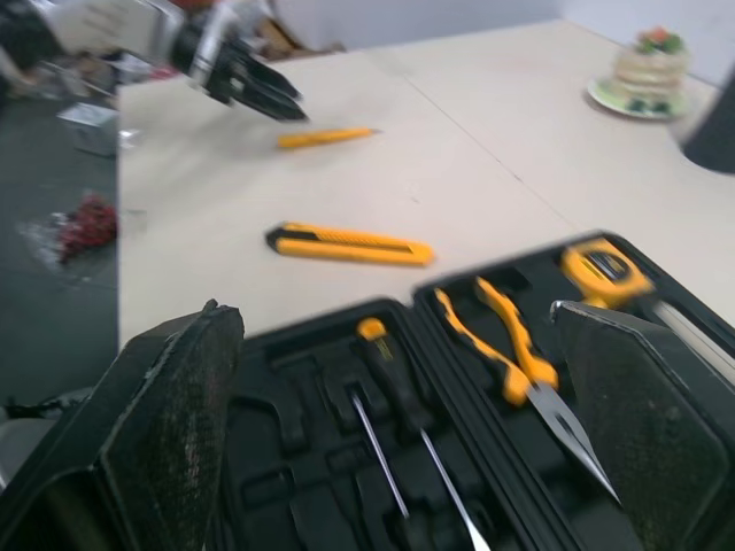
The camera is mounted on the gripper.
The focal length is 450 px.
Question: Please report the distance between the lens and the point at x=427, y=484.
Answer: approximately 238 millimeters

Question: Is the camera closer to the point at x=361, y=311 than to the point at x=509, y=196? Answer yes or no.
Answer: yes

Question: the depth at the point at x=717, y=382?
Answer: approximately 62 millimeters

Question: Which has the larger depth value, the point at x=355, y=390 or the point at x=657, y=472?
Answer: the point at x=355, y=390

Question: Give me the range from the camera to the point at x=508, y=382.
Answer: approximately 267 millimeters

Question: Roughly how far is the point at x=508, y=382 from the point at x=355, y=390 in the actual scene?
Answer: approximately 92 millimeters

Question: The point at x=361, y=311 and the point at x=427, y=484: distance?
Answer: approximately 121 millimeters

